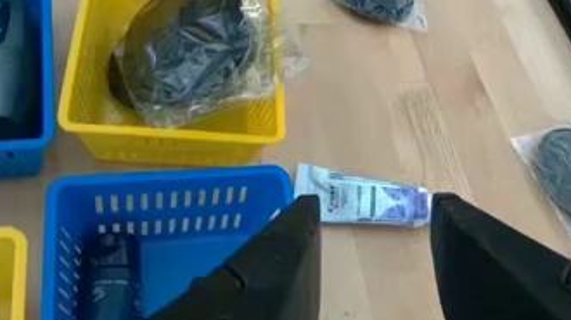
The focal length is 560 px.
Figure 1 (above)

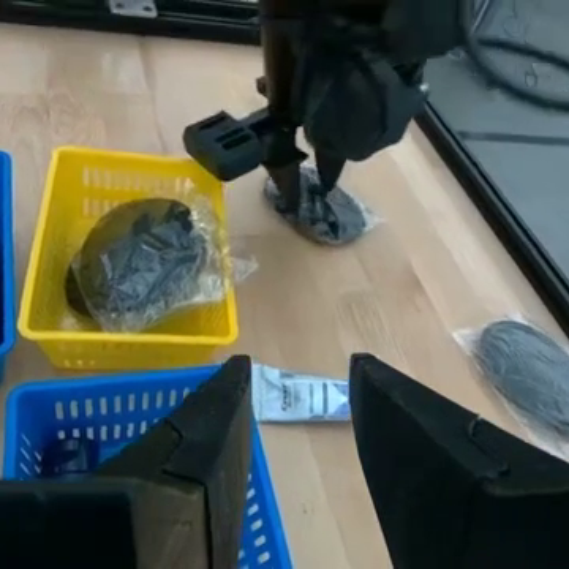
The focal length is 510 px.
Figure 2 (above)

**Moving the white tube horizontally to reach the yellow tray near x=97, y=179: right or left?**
left

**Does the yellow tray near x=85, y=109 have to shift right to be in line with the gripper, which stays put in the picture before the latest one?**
yep

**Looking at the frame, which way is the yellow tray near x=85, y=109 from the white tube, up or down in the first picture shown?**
up

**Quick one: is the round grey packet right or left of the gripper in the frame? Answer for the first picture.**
left

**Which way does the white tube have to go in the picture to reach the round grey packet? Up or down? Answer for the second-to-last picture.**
up

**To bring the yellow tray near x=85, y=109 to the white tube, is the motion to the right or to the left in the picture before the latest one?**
right

